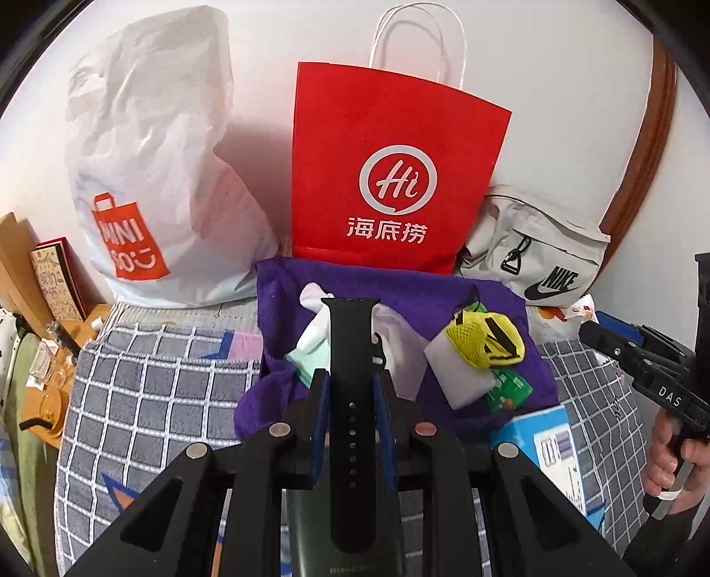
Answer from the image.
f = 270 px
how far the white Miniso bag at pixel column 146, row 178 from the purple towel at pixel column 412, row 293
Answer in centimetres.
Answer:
My estimate is 33.0 cm.
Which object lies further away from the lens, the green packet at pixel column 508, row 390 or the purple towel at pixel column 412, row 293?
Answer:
The farther one is the purple towel.
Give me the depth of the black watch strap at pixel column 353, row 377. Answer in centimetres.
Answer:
Around 12.6 cm.
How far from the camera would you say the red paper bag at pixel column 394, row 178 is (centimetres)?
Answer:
It's roughly 26.4 cm from the lens.
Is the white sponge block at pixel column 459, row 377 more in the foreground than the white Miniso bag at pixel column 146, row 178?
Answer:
no
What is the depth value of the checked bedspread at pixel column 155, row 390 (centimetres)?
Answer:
About 22.9 cm.
